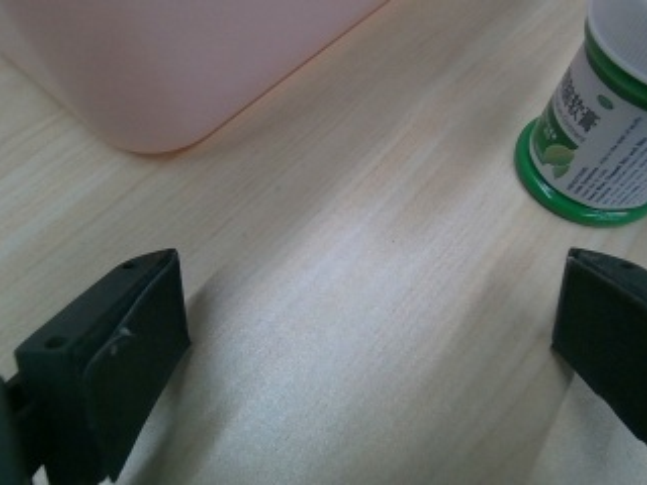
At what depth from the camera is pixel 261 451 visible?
0.090m

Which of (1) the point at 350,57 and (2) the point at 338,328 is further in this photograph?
(1) the point at 350,57

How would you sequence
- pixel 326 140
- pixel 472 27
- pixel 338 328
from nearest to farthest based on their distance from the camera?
pixel 338 328, pixel 326 140, pixel 472 27

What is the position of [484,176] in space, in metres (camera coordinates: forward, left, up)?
(0.123, -0.045, 0.018)

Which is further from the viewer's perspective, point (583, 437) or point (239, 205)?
point (239, 205)

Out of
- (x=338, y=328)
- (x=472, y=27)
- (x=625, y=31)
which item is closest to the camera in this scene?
(x=625, y=31)

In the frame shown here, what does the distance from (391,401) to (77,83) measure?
3.93 inches

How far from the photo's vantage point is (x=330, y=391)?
0.313ft

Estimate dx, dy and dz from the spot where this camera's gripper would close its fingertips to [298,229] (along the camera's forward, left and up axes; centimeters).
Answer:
(0.1, 1.7, 1.1)

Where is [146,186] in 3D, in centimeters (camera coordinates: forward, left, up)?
(12.1, 4.9, 1.5)

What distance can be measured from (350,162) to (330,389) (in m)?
0.062

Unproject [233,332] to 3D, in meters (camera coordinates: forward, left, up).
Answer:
(0.102, 0.021, -0.021)

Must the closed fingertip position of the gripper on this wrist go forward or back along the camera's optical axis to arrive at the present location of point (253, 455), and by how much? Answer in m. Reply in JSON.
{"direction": "back", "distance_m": 0.024}

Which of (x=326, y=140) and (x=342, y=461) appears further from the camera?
(x=326, y=140)

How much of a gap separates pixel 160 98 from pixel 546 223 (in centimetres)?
10.3

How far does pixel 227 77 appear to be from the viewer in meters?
0.116

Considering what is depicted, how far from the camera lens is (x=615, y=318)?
0.074 meters

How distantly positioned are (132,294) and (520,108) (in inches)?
4.84

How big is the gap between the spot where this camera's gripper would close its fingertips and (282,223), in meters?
0.025

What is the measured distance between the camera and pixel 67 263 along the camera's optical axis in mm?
110

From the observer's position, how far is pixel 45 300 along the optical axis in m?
0.105

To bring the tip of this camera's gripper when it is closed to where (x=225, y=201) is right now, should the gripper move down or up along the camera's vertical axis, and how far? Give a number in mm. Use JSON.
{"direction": "up", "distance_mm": 19}

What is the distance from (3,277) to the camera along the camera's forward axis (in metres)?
0.108

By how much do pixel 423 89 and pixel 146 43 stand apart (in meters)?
0.083

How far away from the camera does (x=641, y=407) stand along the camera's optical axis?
0.227ft

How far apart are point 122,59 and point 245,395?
0.250ft

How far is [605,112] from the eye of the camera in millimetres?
91
